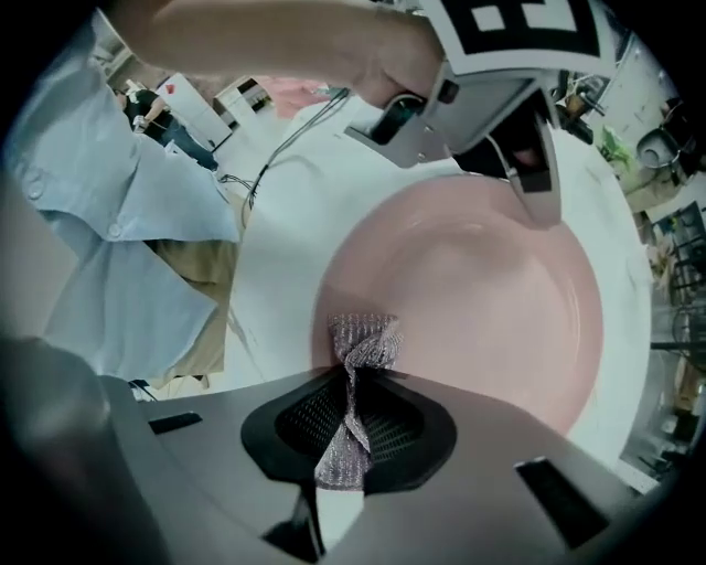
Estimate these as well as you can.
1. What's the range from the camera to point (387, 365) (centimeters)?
10.6 centimeters.
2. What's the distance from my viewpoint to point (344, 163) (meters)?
0.164 meters.
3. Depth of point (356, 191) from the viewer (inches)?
6.0 inches.
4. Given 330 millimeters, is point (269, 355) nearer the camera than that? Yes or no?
Yes.
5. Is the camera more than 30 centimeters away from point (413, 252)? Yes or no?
No.
